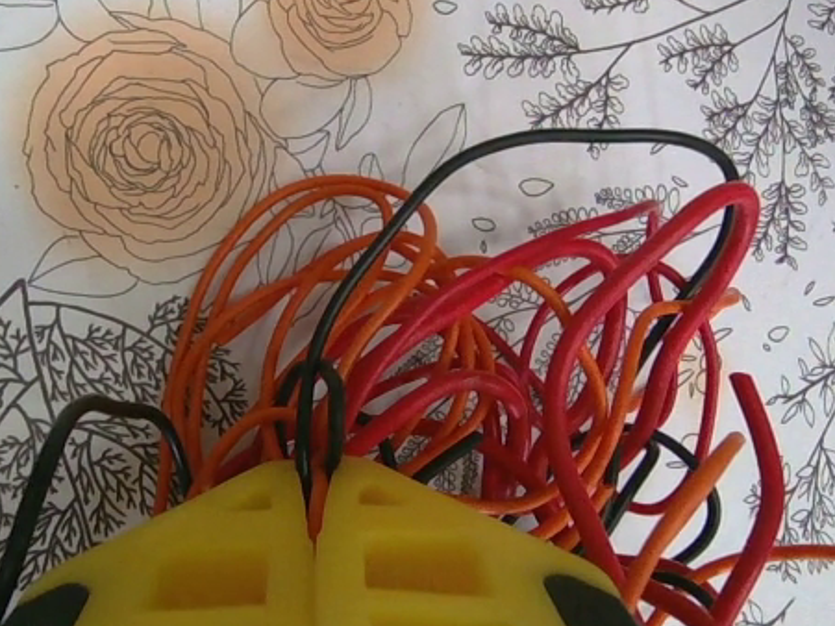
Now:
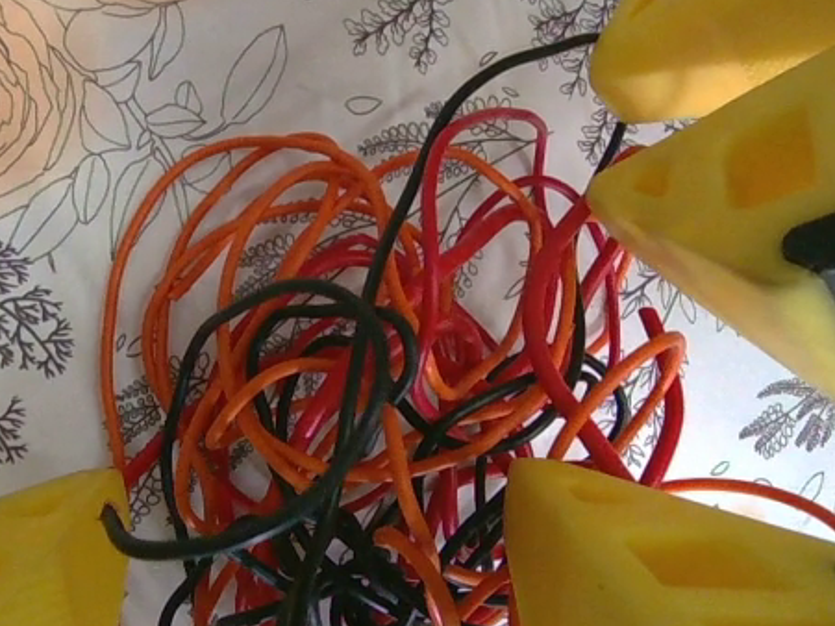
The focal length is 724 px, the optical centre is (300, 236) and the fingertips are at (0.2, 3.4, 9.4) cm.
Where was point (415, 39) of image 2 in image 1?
[589, 124]
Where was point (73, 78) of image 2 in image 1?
[265, 144]
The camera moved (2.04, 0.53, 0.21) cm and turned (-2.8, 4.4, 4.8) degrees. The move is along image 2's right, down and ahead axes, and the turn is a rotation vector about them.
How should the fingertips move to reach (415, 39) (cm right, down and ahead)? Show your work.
Match in image 1: (589, 124)
Lens distortion: small
Corrected for the turn = (589, 124) rotated by (2.8, -4.4, -4.8) degrees = (517, 70)
Disparity in x = 517 − 415 = 102 px
Pixels from centre = 517 − 300 = 217 px
Depth = (focal length × move right − pixels from centre × move ahead) / disparity = (724 × 2.04 − 217 × 0.21) / 102 = (1476.96 − 45.57) / 102 = 1431.39 / 102 = 14.0 cm
Right of the camera = (x − centre x) × depth / focal length = (415 − 300) × 14.0 / 724 = 2.2 cm
Down from the camera = (y − centre y) × depth / focal length = (39 − 236) × 14.0 / 724 = -3.8 cm
From the fingertips = (right, down, depth) − fingertips = (2.2, -3.8, 14.0) − (0.2, 3.4, 9.4) = (2.0, -7.2, 4.6) cm
Is that point where the fingertips would close? no
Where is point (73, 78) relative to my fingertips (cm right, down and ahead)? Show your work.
Match in image 1: (265, 144)
Lens distortion: small
Corrected for the turn = (265, 144) rotated by (2.8, -4.4, -4.8) degrees = (199, 113)
Disparity in x = 199 − 73 = 126 px
Pixels from centre = 199 − 300 = -101 px
Depth = (focal length × move right − pixels from centre × move ahead) / disparity = (724 × 2.04 − (-101) × 0.21) / 126 = (1476.96 − (-21.21)) / 126 = 1498.17 / 126 = 11.9 cm
Right of the camera = (x − centre x) × depth / focal length = (73 − 300) × 11.9 / 724 = -3.7 cm
Down from the camera = (y − centre y) × depth / focal length = (78 − 236) × 11.9 / 724 = -2.6 cm
From the fingertips = (right, down, depth) − fingertips = (-3.7, -2.6, 11.9) − (0.2, 3.4, 9.4) = (-3.9, -6.0, 2.5) cm
Is that point where the fingertips would close? no
